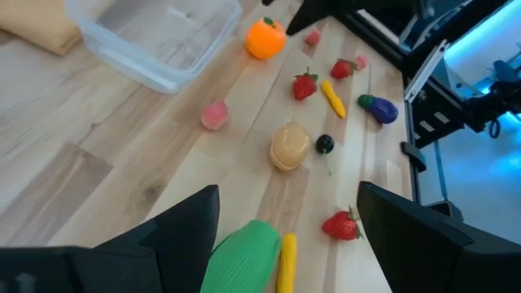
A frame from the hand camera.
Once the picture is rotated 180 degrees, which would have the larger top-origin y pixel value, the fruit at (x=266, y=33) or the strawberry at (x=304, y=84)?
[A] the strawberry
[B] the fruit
B
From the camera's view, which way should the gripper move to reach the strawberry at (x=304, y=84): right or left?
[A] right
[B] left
A
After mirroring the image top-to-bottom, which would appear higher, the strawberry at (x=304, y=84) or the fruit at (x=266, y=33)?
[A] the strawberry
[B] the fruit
A
